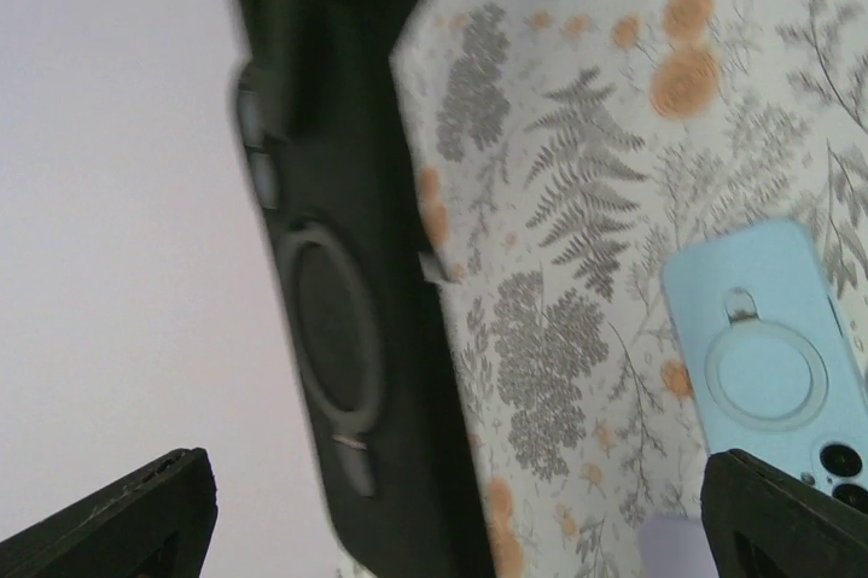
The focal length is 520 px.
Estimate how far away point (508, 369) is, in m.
0.41
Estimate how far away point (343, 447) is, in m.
0.14
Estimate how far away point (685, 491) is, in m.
0.31
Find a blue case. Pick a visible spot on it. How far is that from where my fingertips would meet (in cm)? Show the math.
Where the fingertips would meet: pixel (460, 475), depth ≈ 9.5 cm
Blue case: pixel (784, 400), depth ≈ 25.6 cm
Ahead = object depth − fingertip depth = 25.6 − 9.5 = 16.1 cm
Right of the fingertips ≈ 16.3 cm
Down from the fingertips ≈ 2.1 cm
Straight-line distance = √(ahead² + right² + down²) = √(16.1² + 16.3² + 2.1²) = 23.0 cm
